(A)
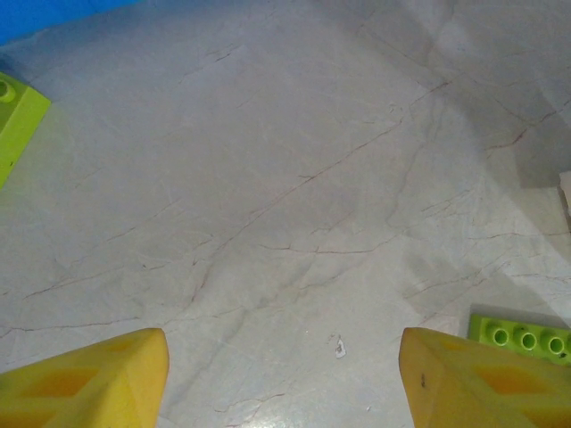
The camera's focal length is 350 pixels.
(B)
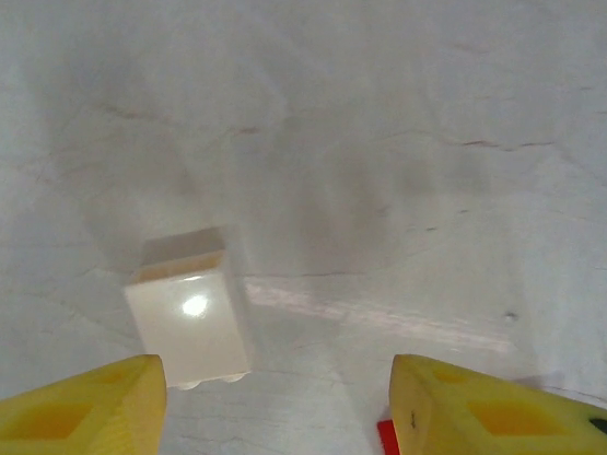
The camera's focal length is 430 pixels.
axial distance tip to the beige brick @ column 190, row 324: 38 millimetres.
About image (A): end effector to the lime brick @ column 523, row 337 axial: 70 millimetres.
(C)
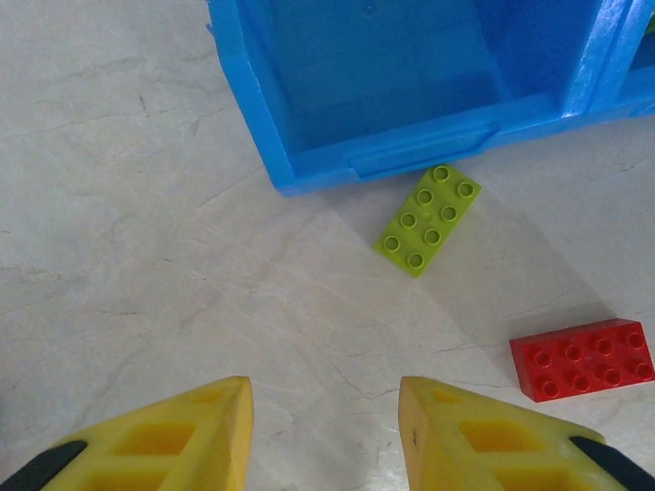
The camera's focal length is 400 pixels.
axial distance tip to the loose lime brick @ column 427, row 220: 141 millimetres.
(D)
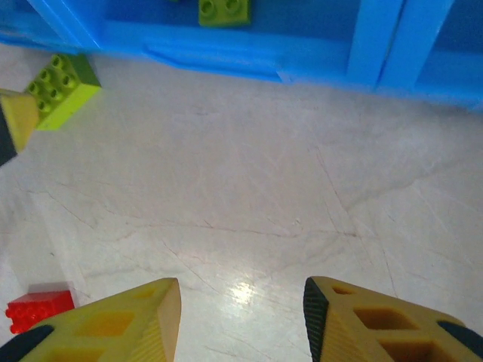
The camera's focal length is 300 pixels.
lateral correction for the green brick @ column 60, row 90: Left.
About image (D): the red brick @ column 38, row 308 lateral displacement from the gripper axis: 184 millimetres left.
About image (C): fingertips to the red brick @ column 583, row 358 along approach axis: 97 millimetres.
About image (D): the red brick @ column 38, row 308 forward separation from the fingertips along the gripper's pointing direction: 120 millimetres.
